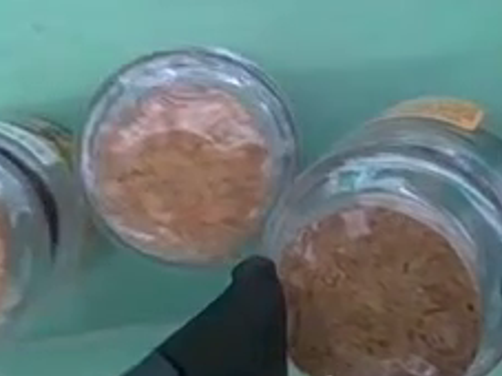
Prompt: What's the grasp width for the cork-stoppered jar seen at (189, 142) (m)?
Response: Around 0.036m, I'd say.

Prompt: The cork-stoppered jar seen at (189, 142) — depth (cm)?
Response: It's roughly 11.7cm from the lens.

